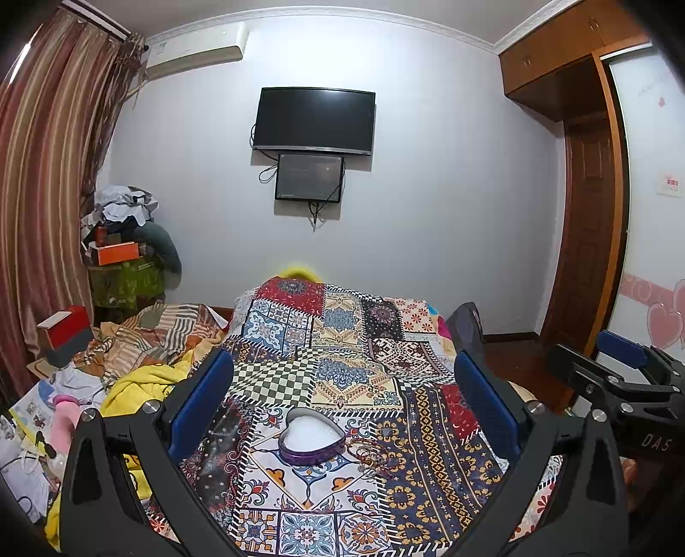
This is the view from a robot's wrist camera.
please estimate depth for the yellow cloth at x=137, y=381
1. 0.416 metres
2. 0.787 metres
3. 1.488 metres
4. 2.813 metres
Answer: 1
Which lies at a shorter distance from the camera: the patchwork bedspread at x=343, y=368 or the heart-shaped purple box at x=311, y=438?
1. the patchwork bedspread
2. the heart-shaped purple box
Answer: 2
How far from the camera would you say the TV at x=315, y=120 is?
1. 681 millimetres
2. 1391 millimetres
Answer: 2
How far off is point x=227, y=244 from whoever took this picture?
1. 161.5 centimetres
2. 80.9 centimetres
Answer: 1
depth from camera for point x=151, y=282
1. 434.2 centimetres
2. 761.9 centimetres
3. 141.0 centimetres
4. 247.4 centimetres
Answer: 3
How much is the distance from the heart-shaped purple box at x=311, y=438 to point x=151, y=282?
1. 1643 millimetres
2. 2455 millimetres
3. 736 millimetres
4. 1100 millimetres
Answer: 1
